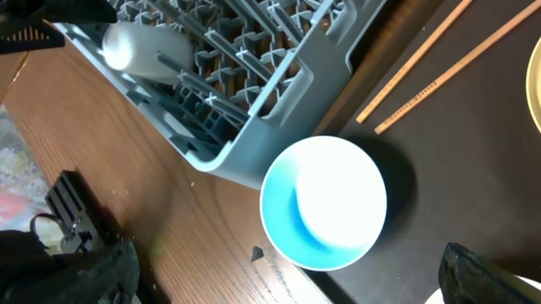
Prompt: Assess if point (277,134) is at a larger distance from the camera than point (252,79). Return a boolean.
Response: False

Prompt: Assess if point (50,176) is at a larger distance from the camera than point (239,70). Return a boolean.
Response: True

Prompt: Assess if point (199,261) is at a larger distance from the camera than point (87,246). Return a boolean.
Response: False

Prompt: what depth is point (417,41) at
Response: 31.8 centimetres

